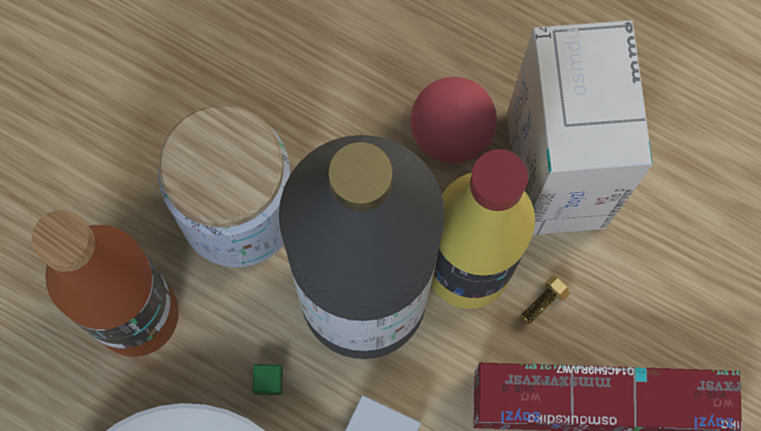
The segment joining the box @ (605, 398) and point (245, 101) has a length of 0.333 meters.
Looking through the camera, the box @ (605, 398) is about 0.860 meters away.
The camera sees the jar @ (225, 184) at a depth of 0.818 meters.
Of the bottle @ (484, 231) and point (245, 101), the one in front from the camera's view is the bottle @ (484, 231).
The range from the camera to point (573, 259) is 0.932 meters.
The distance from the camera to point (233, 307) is 0.921 meters.
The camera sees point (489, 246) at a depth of 0.769 meters.
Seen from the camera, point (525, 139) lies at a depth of 0.873 meters.
